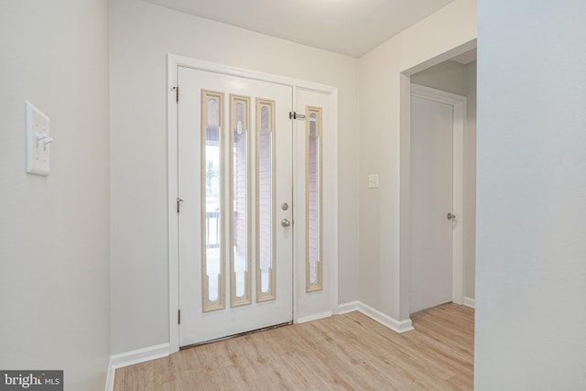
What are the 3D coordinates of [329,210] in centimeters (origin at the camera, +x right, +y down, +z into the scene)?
(35, 14, 265)

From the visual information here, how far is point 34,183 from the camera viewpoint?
60 cm

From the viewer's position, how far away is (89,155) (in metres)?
1.21

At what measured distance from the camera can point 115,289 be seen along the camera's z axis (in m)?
1.84

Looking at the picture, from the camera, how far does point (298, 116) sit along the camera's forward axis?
248 centimetres

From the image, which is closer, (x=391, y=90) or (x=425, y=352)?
(x=425, y=352)

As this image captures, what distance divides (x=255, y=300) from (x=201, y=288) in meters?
0.47

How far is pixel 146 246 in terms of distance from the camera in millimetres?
1938

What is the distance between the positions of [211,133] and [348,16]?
1381 millimetres

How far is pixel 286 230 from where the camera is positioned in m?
2.44

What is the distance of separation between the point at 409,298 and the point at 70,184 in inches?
107

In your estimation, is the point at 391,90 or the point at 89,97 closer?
the point at 89,97

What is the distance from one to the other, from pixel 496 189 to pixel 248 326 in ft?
6.79

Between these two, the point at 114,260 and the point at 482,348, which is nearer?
the point at 482,348

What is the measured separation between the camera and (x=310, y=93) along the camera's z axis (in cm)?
254

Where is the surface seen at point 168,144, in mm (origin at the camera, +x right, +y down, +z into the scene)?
(-909, -373, 1995)

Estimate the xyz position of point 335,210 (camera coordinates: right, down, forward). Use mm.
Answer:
(415, 143, 2670)

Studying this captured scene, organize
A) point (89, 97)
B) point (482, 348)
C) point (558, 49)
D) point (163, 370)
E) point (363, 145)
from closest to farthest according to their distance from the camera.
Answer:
point (558, 49), point (482, 348), point (89, 97), point (163, 370), point (363, 145)

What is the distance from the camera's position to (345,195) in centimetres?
274

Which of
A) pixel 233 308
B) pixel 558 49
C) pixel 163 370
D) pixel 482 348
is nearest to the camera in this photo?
pixel 558 49

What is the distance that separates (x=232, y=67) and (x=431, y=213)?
2.39 meters

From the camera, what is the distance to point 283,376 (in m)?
1.76

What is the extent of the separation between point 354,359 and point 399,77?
227 centimetres
